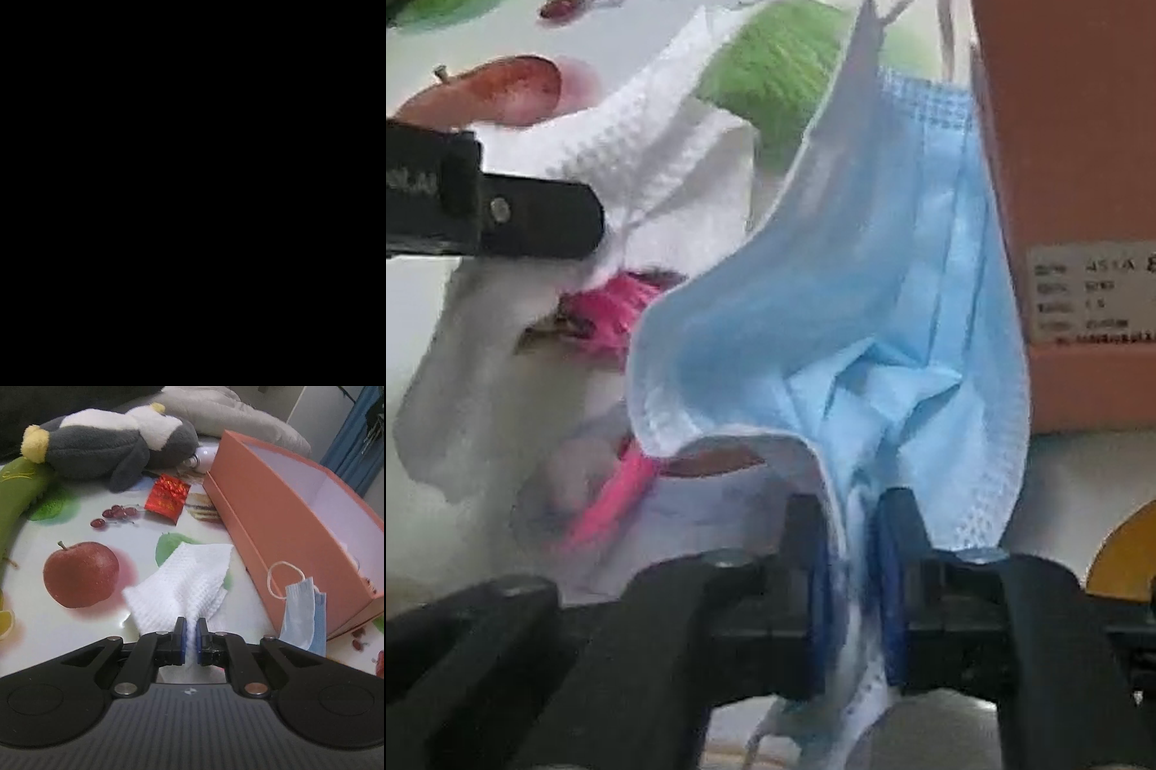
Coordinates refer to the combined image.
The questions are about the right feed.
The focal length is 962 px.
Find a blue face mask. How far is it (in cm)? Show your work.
Pixel: (865, 316)
Endpoints: (684, 283), (1012, 511)
Size in the image = √((1012 - 684)² + (511 - 283)²) = 399 px
Real size ≈ 6.8 cm
Depth = focal length × real size / size in the image = 962 × 6.8 / 399 = 16.4 cm
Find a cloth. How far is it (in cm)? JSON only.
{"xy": [672, 148], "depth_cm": 23.4}
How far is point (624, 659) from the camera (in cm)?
7.6
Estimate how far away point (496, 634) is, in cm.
7.7
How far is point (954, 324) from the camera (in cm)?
16.8
